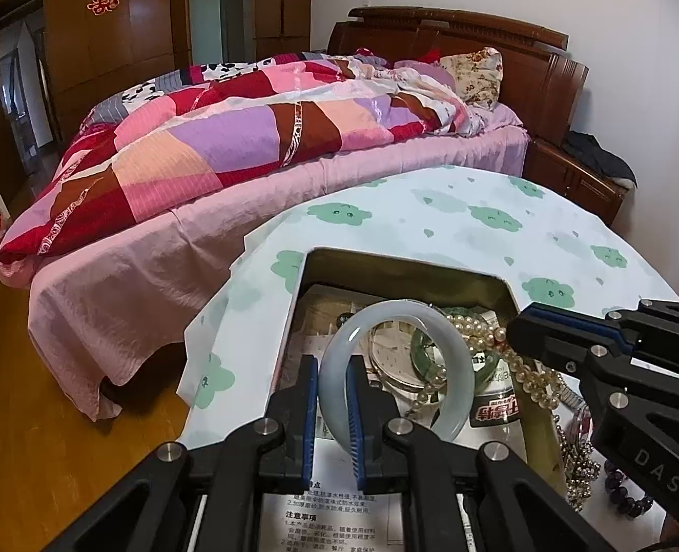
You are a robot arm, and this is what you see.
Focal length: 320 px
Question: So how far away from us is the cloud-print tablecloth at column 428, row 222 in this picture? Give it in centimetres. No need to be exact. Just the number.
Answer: 33

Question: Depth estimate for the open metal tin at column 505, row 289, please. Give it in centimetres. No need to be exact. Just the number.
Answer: 21

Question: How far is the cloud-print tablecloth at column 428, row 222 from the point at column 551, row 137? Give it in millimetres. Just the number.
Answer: 1400

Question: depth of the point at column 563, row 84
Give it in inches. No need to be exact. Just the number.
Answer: 40

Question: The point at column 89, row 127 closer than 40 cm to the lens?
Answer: no

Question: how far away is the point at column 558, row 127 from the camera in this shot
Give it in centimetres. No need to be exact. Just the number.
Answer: 112

